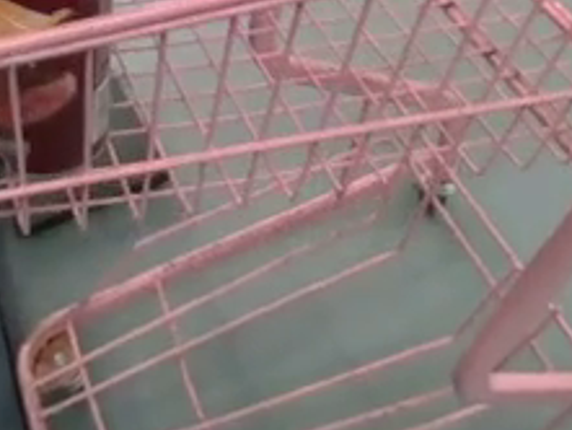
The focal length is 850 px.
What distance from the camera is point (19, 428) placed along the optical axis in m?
0.838

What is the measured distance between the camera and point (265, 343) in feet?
3.308

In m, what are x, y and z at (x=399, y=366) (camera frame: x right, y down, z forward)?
(0.124, 0.169, 0.999)

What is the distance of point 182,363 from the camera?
961 millimetres

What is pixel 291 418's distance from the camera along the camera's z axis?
95.6 cm

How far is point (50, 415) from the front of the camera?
0.870 metres

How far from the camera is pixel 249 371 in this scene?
0.985 meters

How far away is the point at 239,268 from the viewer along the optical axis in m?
1.059

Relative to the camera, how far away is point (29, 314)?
100.6cm

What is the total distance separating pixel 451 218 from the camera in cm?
111.7

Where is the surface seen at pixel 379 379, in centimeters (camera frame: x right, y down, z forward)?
(10.0, 18.3, 99.1)

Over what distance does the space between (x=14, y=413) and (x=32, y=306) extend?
7.59 inches

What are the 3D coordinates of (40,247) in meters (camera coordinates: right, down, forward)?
(-0.316, 0.041, 1.069)
